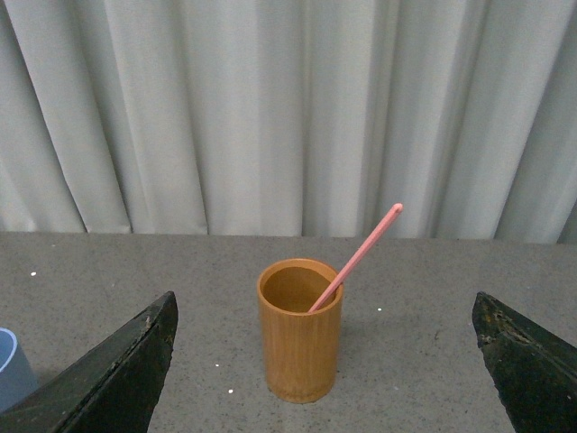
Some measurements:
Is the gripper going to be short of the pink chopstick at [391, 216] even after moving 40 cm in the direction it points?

No

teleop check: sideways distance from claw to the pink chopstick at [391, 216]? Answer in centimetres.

7.7 cm right

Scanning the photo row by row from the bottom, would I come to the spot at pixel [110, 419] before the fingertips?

Yes

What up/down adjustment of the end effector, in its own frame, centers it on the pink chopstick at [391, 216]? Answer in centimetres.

7.6 cm down

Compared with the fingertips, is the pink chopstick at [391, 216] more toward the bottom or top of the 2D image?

Top

